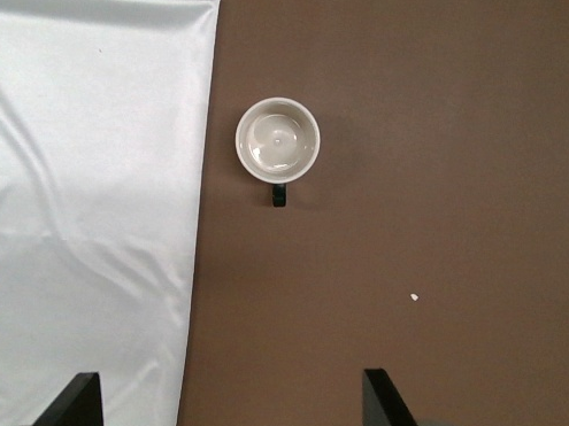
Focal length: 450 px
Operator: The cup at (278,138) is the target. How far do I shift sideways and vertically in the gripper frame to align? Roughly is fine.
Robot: 36 mm right, 111 mm up
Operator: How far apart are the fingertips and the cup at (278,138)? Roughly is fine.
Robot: 448 mm
